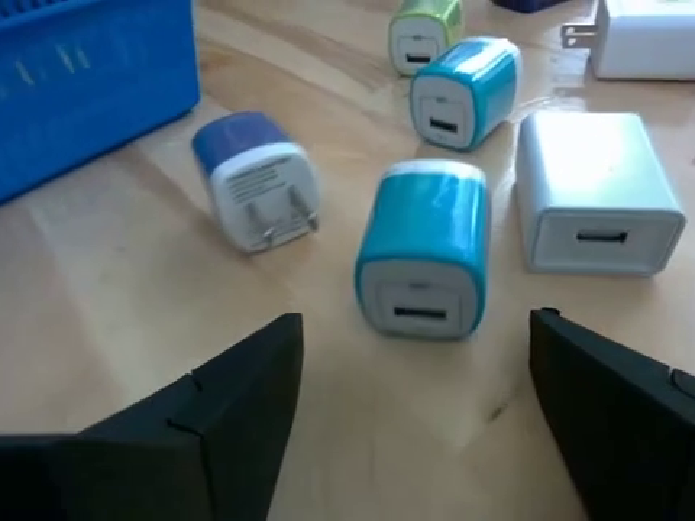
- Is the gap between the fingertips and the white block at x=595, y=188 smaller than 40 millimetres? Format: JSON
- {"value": false}
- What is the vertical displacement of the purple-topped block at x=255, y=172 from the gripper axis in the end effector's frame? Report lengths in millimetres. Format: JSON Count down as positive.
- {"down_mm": -32}
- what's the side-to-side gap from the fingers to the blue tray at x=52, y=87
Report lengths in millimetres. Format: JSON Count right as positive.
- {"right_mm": -128}
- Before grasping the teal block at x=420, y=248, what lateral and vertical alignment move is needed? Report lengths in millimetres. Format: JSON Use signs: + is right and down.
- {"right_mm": -3, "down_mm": -23}
